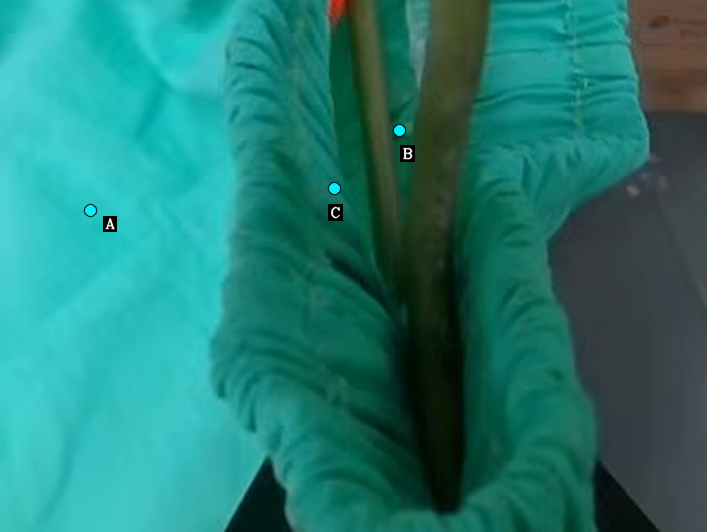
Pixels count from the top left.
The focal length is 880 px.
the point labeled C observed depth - 81 mm
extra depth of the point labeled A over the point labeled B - 72 mm
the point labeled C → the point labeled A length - 95 mm
